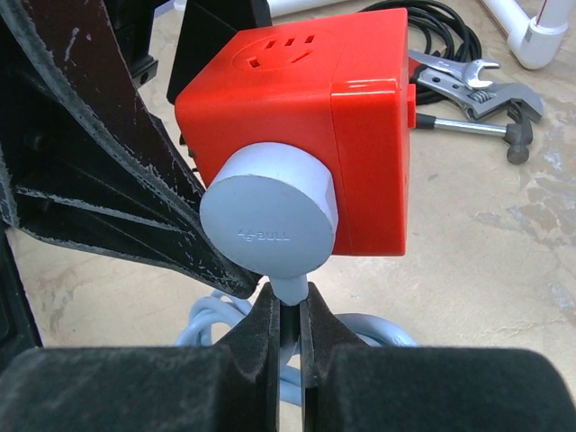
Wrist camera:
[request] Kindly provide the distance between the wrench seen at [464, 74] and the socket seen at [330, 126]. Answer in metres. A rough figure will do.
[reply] 0.36
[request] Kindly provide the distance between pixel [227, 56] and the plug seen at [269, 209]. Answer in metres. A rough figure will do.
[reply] 0.05
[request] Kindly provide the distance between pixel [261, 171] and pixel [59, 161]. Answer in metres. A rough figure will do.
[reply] 0.06
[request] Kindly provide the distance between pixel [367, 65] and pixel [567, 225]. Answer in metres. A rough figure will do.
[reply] 0.31
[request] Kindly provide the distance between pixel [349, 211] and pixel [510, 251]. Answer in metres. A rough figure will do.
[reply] 0.26
